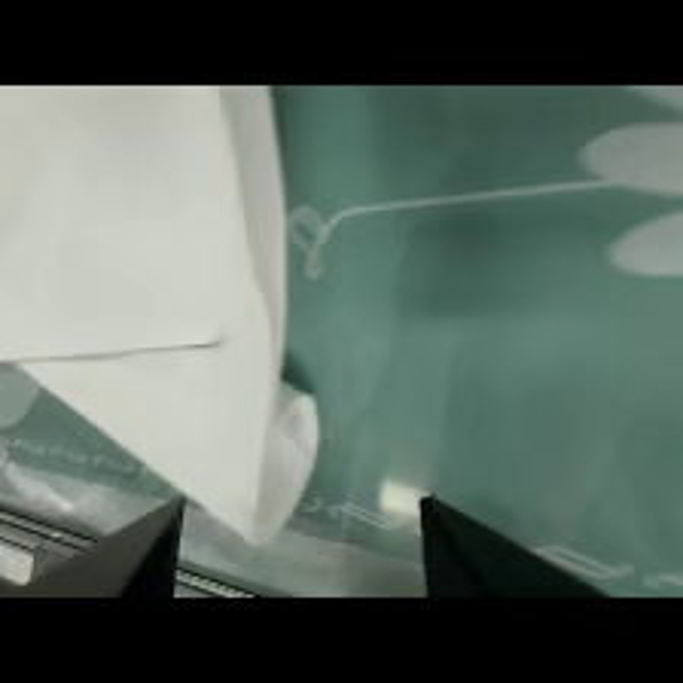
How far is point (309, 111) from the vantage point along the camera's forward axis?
0.17 m

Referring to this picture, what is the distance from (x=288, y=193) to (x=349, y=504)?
0.425ft

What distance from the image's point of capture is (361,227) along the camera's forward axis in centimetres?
18.0

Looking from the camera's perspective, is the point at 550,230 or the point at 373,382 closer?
the point at 550,230

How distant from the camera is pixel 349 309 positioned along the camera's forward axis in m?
0.20

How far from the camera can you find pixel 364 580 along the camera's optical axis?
0.30m

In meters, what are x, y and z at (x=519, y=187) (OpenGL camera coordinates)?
(0.049, 0.042, -0.152)

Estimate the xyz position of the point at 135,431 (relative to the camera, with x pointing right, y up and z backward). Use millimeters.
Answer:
(-71, -22, -307)

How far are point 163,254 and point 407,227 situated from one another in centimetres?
7.8

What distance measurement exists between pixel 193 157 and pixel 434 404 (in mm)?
96

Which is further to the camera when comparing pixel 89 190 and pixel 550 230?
pixel 89 190

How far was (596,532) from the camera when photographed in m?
0.21

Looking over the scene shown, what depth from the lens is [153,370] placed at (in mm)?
269

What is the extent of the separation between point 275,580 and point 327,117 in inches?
9.66

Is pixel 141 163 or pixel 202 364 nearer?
pixel 141 163

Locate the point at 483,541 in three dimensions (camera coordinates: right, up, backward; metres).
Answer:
(0.043, -0.037, -0.161)

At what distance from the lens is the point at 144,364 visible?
0.885 ft

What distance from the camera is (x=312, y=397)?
0.778 feet

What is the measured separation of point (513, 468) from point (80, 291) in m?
0.16

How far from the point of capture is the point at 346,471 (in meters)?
0.25

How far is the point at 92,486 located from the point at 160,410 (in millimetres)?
128
